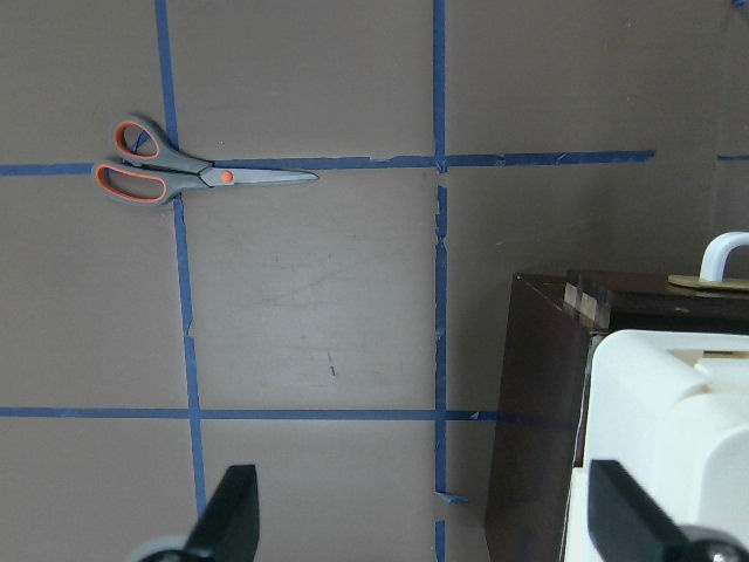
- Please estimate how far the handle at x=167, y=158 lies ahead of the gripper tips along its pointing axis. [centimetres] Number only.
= 34.0
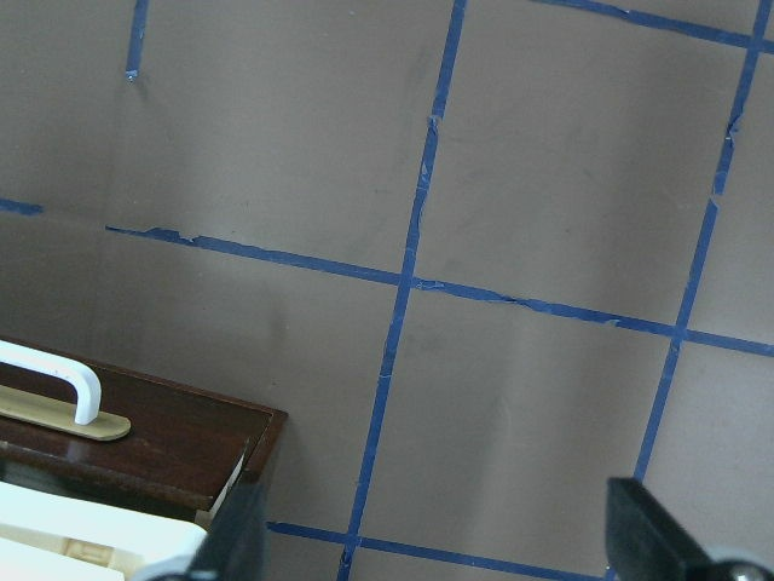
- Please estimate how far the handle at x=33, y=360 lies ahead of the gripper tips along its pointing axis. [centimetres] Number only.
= 15.1
